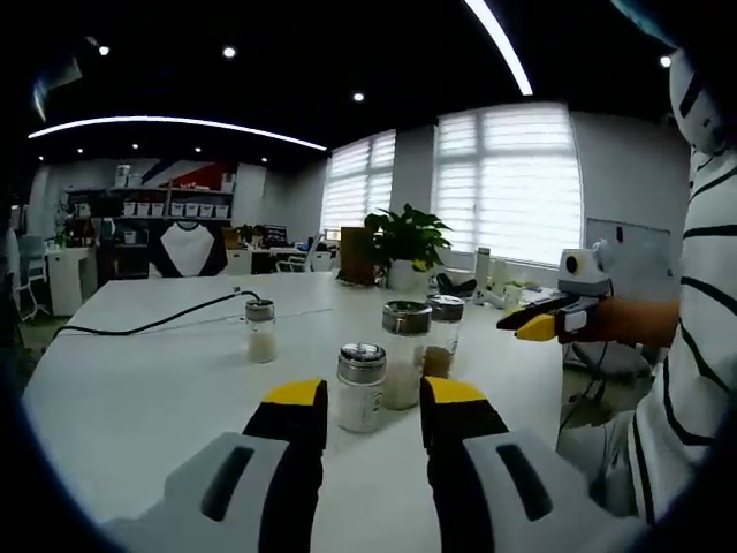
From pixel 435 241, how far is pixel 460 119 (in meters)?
2.346

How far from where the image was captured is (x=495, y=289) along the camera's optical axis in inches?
41.47

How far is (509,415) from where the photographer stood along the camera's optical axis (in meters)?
0.226

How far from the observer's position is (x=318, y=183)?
4.417 meters

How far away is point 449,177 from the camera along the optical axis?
255.4 centimetres

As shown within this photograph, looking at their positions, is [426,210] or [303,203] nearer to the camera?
[426,210]

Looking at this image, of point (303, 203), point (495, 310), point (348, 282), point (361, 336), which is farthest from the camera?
point (303, 203)

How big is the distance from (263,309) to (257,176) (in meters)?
5.352

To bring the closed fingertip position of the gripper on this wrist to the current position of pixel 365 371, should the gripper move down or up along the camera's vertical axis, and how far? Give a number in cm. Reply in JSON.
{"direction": "down", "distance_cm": 3.3}

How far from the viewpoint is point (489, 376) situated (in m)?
0.329

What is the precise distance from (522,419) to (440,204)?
2694 millimetres

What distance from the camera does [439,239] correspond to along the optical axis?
0.976 m

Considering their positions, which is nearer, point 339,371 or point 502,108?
point 339,371

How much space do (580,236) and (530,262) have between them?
591 millimetres

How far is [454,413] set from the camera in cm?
6.6

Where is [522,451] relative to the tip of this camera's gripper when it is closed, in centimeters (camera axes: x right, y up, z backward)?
(3.9, 0.7, 8.5)

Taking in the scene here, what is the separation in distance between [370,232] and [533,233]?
180.3 centimetres

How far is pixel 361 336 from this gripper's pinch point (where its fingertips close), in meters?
0.358

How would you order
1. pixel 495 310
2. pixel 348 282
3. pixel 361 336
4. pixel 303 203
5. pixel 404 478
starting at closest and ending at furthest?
pixel 404 478 → pixel 361 336 → pixel 495 310 → pixel 348 282 → pixel 303 203

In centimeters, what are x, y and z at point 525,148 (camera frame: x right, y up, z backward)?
(152.9, 128.8, -189.4)

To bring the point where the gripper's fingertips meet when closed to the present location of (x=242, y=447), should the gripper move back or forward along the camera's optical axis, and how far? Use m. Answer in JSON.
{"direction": "back", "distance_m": 0.077}

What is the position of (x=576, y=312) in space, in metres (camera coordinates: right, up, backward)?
(0.222, -0.043, -0.199)

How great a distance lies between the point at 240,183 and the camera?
14.020ft

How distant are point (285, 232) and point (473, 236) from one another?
99.75 inches

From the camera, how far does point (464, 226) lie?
8.103 feet

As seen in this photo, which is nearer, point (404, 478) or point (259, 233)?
point (404, 478)

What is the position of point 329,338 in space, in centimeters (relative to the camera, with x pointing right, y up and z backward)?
(-9.0, -12.4, -45.0)
